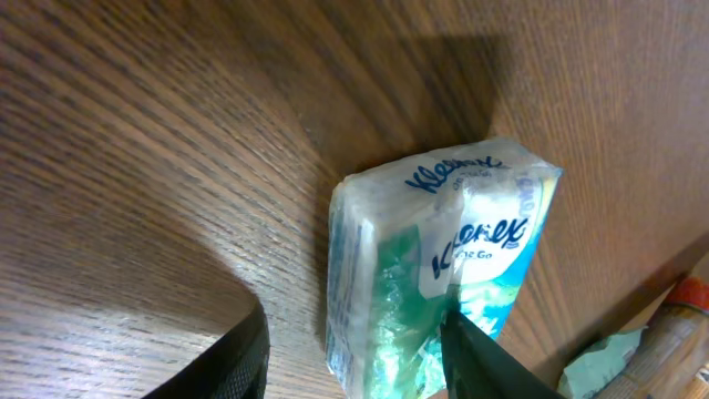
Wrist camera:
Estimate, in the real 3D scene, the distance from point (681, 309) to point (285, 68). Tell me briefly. Roughly 415 mm.
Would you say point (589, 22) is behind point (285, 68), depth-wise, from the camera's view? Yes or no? Yes
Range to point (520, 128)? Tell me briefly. I'd say 110 mm.
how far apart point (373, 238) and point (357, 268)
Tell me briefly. About 10 mm, straight-line.
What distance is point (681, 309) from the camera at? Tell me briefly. About 317 mm.
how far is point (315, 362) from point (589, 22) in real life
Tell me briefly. Approximately 132 mm.
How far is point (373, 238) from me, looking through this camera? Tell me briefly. I'd estimate 68 mm.
